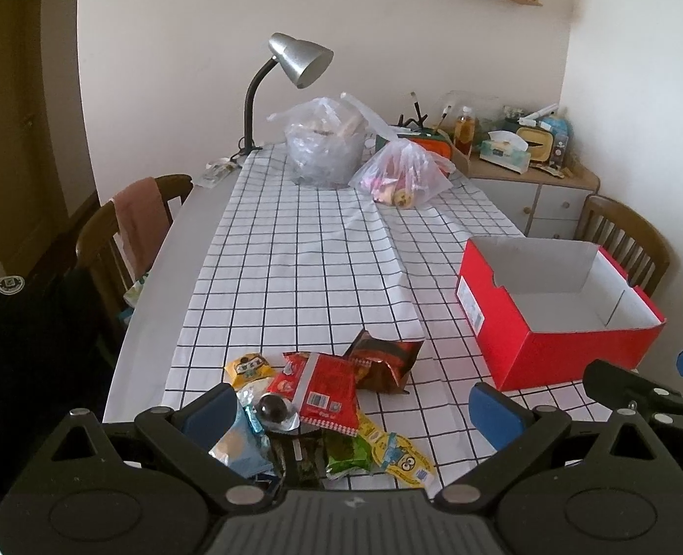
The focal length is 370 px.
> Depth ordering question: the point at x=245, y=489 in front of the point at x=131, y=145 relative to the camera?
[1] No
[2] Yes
2
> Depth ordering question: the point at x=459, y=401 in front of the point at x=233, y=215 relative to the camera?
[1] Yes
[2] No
1
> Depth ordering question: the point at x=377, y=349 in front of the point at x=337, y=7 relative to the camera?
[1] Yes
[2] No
1
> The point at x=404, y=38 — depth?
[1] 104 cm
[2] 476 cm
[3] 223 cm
1
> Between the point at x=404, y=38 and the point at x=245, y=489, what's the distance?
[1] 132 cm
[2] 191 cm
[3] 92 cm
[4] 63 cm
1
